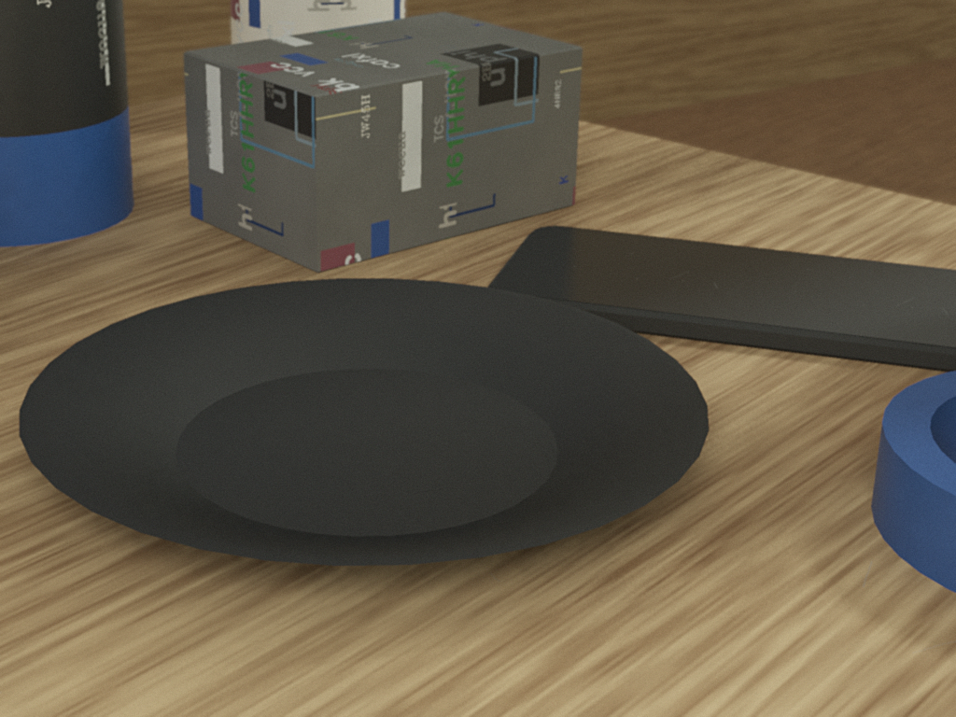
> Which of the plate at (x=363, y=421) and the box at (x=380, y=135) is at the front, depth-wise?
plate
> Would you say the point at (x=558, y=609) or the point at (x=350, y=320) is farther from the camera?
point at (x=350, y=320)
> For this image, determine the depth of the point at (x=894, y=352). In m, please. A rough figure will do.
0.52
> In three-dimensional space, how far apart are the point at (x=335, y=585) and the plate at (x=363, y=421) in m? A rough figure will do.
0.08
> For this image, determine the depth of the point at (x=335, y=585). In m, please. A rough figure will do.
0.39
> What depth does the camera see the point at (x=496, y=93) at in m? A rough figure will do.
0.62
